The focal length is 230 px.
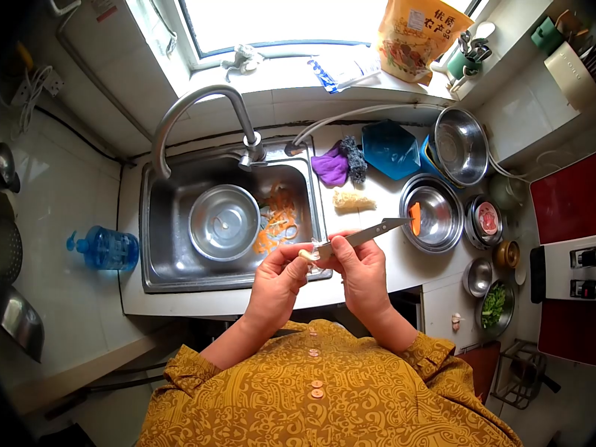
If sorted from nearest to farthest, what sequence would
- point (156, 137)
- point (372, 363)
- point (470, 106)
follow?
point (372, 363)
point (156, 137)
point (470, 106)

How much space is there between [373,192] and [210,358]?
587mm

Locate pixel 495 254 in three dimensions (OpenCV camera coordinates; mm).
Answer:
(747, 116, 624)

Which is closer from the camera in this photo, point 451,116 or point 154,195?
point 451,116

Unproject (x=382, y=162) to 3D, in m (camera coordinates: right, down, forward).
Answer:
(0.254, -0.185, 0.641)

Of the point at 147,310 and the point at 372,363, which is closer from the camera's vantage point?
the point at 372,363

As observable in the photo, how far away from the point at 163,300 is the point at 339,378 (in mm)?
593

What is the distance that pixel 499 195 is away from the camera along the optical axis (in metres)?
0.622

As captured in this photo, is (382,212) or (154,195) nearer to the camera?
(382,212)

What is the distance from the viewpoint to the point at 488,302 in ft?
1.822

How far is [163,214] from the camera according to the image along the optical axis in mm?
763

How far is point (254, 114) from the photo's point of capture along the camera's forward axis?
609 mm

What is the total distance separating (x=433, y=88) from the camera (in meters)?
0.537

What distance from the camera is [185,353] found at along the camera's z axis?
299mm

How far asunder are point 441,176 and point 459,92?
320mm

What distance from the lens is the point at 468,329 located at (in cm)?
57.8

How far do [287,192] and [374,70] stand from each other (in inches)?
19.81

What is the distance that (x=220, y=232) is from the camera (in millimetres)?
766

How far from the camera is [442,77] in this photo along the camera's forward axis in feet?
1.814

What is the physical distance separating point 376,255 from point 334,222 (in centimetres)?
34.7

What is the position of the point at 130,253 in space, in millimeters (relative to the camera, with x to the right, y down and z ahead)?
(-550, 96, 595)

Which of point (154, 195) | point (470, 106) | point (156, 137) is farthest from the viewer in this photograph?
point (154, 195)

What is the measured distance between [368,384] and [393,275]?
19.30 inches
